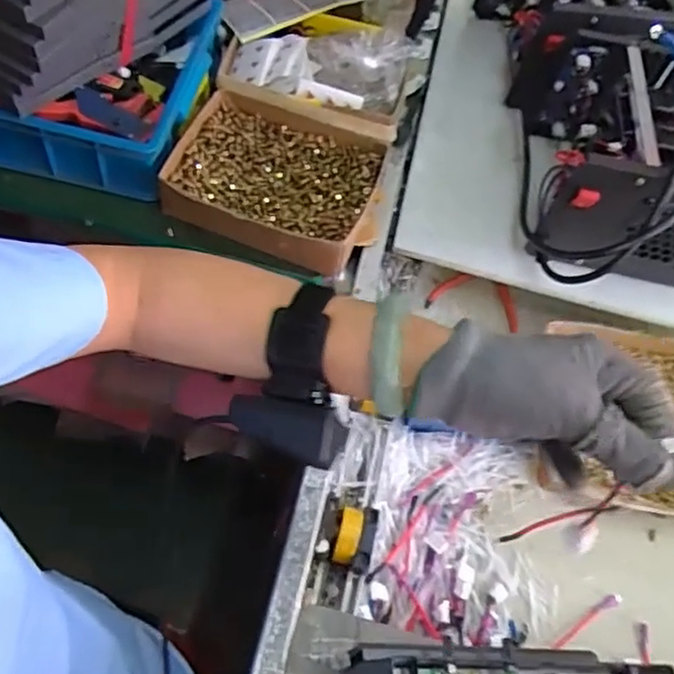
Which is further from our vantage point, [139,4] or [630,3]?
[630,3]

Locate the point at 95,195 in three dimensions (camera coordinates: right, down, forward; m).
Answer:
(-0.266, -0.156, 0.691)

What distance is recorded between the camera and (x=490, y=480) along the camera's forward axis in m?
0.68

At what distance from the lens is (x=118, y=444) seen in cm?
135.5

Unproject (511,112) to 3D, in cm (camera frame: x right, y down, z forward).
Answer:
(24.0, -30.9, 88.0)

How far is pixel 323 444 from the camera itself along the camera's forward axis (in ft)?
1.22

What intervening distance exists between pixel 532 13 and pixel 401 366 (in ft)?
2.42

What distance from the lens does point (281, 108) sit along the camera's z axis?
736mm

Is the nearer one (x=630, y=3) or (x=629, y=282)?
(x=629, y=282)

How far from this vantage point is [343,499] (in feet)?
2.01

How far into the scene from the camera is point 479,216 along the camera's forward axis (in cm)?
79.0

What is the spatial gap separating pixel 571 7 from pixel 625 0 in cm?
11.3

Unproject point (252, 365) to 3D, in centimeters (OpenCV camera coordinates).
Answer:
(-5.1, 1.7, 39.2)

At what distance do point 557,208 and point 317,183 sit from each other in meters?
0.26

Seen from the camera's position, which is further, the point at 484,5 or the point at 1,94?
the point at 484,5

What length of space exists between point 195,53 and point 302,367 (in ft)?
1.81

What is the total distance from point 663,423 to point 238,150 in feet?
1.77

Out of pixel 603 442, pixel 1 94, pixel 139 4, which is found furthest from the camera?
pixel 139 4

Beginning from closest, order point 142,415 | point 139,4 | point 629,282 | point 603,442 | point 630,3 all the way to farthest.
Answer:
point 603,442, point 139,4, point 629,282, point 630,3, point 142,415

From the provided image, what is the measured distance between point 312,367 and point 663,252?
1.673 feet

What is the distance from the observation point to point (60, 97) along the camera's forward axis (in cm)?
64.9

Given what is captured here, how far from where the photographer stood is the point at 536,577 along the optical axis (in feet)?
2.10

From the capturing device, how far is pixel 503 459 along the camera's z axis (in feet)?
2.26
